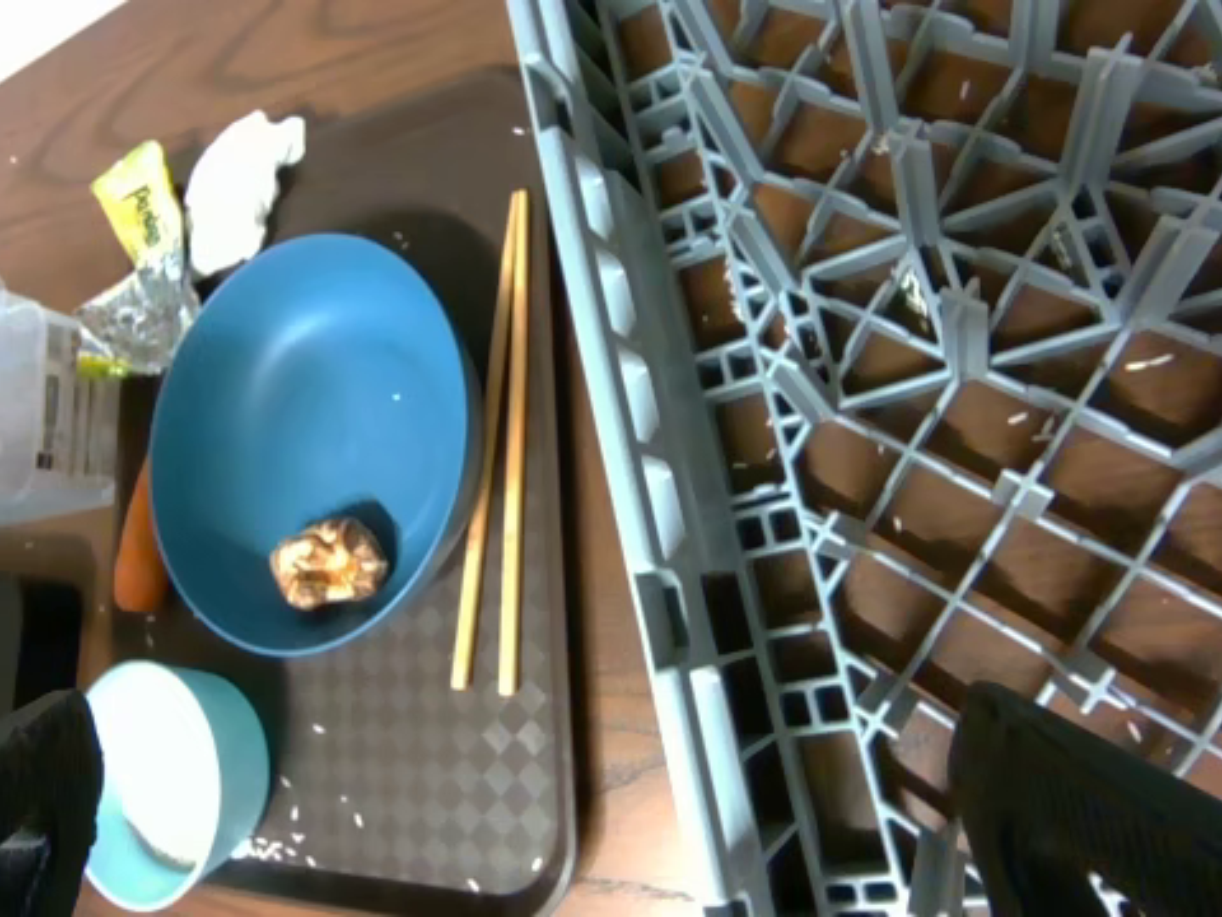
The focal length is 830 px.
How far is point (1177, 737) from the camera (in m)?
0.26
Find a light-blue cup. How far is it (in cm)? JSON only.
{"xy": [174, 717], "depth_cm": 44.0}
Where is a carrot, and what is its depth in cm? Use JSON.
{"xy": [141, 571], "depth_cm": 47.1}
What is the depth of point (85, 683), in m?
0.52
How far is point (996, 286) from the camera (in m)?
0.29
